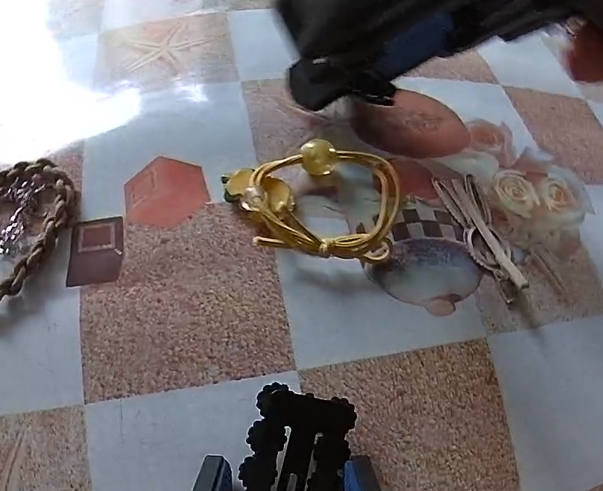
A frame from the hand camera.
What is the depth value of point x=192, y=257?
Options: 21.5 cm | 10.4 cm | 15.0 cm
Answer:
15.0 cm
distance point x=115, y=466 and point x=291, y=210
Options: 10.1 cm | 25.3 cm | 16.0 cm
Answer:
10.1 cm
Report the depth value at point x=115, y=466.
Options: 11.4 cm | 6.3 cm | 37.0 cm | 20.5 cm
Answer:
11.4 cm
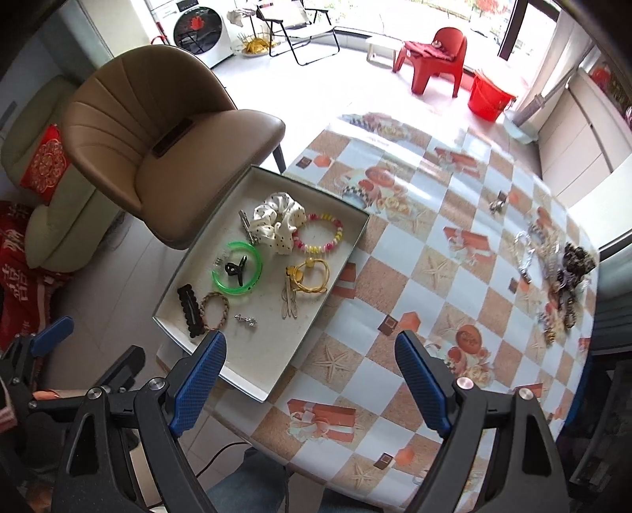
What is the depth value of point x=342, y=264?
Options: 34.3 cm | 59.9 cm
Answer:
34.3 cm
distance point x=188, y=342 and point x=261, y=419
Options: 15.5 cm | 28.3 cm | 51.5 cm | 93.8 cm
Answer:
15.5 cm
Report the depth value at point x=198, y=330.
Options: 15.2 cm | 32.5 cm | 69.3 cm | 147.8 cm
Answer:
32.5 cm
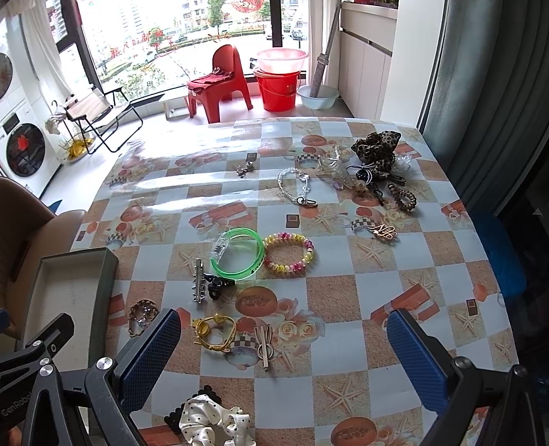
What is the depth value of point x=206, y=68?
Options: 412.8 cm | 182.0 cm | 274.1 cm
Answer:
182.0 cm
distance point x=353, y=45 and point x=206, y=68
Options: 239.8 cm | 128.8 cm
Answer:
128.8 cm
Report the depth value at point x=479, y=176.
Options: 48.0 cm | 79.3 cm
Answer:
48.0 cm
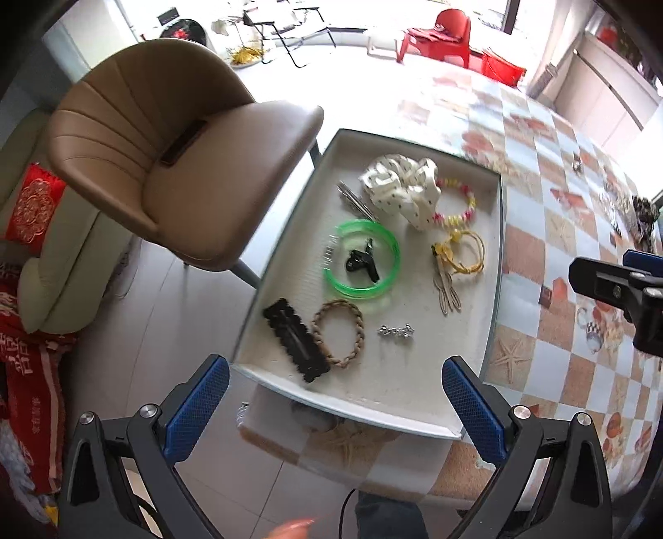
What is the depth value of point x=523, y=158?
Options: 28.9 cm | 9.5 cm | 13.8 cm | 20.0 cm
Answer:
28.9 cm
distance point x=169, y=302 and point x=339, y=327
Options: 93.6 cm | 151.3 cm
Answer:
93.6 cm
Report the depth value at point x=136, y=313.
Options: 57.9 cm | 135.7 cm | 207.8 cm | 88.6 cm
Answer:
88.6 cm
